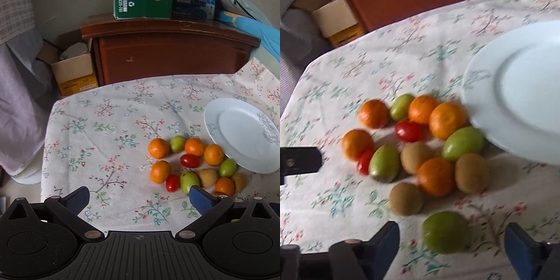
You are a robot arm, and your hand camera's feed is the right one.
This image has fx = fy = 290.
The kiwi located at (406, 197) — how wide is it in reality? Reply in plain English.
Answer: I'd estimate 2.7 centimetres.
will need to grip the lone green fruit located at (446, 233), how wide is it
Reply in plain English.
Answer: roughly 3.3 centimetres
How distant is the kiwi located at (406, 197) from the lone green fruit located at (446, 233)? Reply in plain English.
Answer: It's about 4.6 centimetres.
